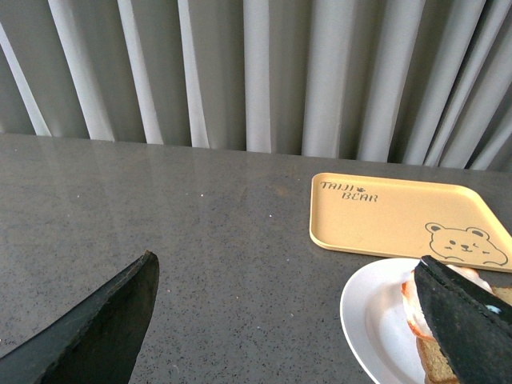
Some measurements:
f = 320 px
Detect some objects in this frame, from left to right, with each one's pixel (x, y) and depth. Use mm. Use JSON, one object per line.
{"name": "white plate", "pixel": [375, 328], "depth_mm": 352}
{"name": "bacon slice", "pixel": [417, 323], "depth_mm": 336}
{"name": "gray curtain", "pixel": [428, 82], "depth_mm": 616}
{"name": "bread slice", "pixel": [436, 367], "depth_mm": 304}
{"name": "yellow tray", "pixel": [453, 224], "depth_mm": 522}

